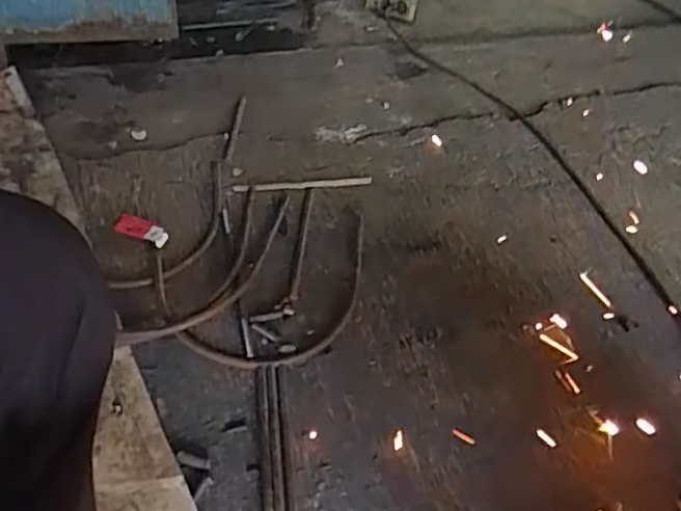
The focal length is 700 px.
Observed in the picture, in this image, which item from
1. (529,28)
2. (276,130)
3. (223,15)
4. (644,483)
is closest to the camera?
(644,483)

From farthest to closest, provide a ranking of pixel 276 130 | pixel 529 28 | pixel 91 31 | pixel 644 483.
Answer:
pixel 529 28 > pixel 91 31 > pixel 276 130 > pixel 644 483

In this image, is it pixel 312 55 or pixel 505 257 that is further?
pixel 312 55

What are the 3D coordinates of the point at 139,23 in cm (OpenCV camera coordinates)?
(-37.4, -43.2, 129.7)

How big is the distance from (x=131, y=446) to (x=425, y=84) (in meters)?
0.937

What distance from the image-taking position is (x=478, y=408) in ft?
2.753

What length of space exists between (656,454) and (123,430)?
1.926 feet

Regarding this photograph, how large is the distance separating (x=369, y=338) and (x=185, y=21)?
38.79 inches

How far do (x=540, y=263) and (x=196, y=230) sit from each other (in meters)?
0.511

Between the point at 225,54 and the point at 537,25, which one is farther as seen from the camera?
the point at 537,25

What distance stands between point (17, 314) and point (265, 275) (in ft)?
2.126

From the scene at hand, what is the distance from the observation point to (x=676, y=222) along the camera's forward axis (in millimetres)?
1124

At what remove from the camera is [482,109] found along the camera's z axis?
135.9 centimetres

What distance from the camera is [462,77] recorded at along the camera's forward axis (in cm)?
147.4

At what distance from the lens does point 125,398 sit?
2.709ft

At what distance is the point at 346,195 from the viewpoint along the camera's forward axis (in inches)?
44.27

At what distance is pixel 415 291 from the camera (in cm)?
98.6

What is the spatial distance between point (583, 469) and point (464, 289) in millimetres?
312

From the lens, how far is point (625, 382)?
88.4 centimetres

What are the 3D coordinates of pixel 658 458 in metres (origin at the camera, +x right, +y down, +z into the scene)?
(0.338, 0.216, 0.741)

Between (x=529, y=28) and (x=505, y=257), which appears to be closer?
(x=505, y=257)

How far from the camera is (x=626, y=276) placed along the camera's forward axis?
1027mm

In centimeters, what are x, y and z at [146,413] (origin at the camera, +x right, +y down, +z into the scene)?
(-22.7, 18.6, 81.7)
